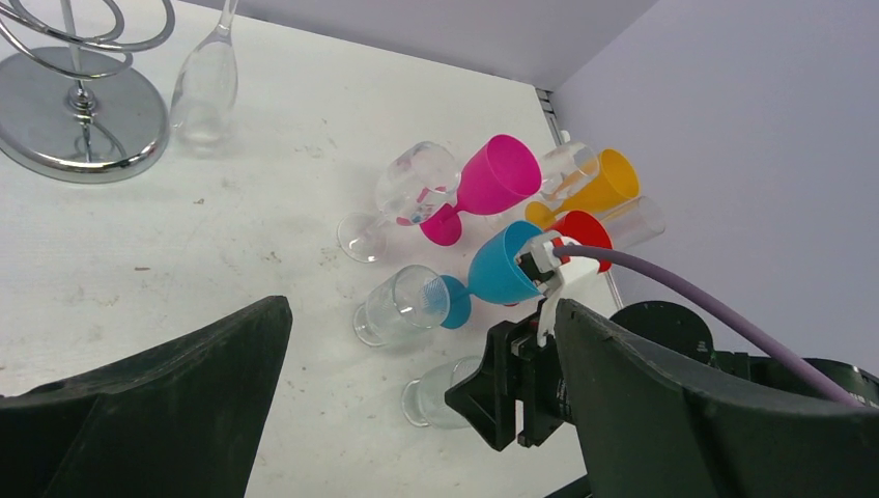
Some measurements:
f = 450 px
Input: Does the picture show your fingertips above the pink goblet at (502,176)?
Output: no
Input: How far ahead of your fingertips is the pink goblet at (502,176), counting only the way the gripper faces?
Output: 343 millimeters
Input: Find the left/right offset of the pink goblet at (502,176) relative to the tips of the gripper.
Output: right 81 millimeters
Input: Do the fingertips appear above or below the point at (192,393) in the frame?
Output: above
